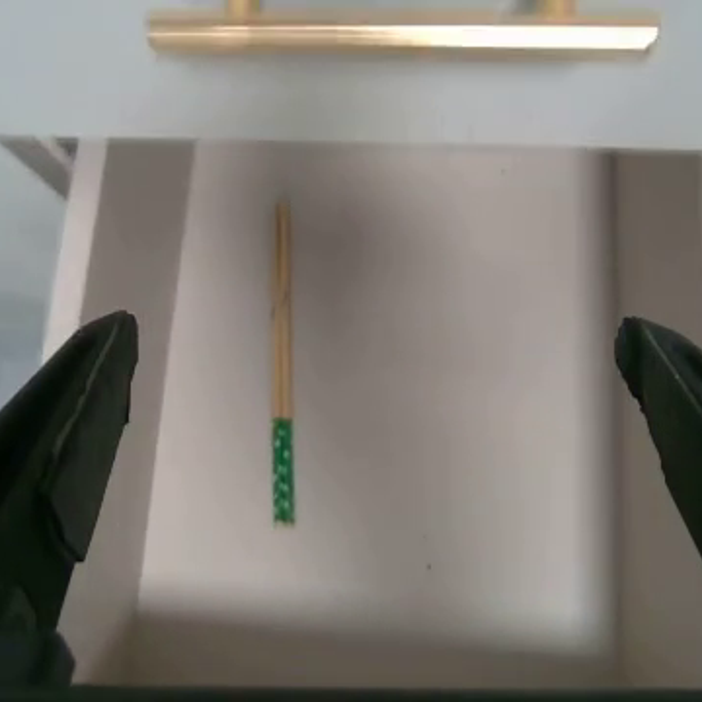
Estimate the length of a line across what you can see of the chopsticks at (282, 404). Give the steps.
Real size ≈ 22.9 cm
Endpoints: (279, 203), (284, 525)
Apparent size = √((284 - 279)² + (525 - 203)²) = 322 px
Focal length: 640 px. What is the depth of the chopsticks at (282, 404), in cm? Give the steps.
Distance = focal length · real size / apparent size = 640 · 22.9 / 322 = 45.5 cm
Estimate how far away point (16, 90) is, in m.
0.228
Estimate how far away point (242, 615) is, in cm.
43.7
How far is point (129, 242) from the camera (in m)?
0.386
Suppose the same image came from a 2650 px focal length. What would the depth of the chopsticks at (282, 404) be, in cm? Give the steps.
Distance = focal length · real size / apparent size = 2650 · 22.9 / 322 = 188.5 cm
